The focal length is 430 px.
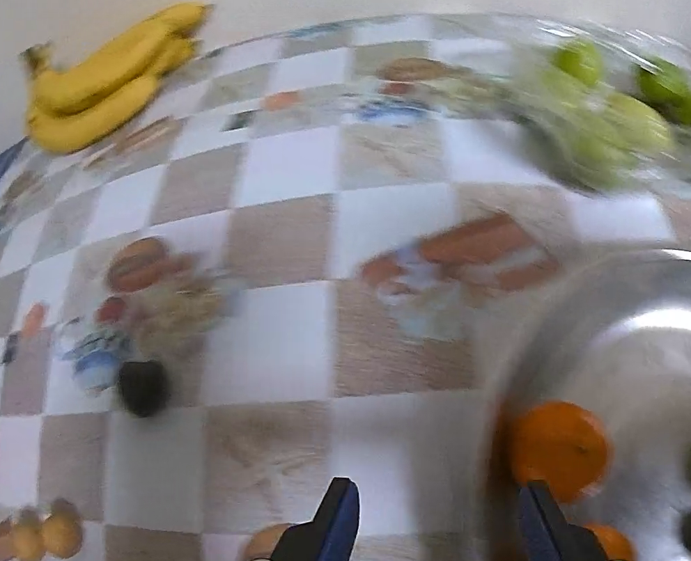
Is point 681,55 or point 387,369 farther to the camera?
point 681,55

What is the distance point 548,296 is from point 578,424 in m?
0.054

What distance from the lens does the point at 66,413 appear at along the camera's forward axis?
0.703 feet

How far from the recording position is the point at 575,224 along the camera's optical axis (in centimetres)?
21.3

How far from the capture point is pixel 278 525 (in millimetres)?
162

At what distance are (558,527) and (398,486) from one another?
97 mm

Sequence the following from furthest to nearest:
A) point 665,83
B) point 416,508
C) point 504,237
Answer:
point 665,83, point 504,237, point 416,508

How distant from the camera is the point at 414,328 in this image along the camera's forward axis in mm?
196

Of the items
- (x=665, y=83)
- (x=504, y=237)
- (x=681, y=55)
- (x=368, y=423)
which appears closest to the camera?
(x=368, y=423)

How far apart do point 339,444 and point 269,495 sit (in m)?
0.040

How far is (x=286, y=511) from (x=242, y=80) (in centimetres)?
34.0

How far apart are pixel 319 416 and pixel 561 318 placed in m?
0.114

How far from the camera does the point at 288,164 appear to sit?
0.886 feet

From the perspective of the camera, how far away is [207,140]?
0.305 metres

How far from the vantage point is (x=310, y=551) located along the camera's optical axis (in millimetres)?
77

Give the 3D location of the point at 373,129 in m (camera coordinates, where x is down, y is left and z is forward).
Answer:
(-0.102, -0.015, 0.274)

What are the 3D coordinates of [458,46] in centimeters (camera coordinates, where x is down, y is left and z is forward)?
(-20.6, -8.3, 32.1)

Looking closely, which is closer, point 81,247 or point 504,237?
point 504,237

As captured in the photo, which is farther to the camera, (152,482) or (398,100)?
(398,100)

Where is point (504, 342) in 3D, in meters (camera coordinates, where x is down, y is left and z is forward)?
(0.028, -0.073, 0.185)

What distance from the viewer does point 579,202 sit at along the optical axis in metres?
0.221

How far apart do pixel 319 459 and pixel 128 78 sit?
0.383m

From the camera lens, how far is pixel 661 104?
25.1 centimetres
